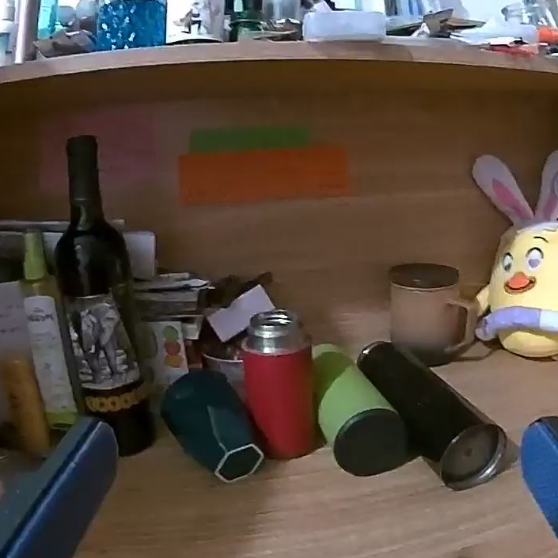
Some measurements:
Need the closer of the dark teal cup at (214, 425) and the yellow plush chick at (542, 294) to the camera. The dark teal cup.
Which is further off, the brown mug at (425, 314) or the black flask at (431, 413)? The brown mug.
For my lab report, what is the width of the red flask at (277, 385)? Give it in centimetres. Approx. 6 centimetres.
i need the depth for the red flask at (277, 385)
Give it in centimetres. Approx. 41 centimetres.
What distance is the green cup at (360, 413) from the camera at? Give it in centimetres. Approx. 38 centimetres.
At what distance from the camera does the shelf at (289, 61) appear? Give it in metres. Approx. 0.36 metres.
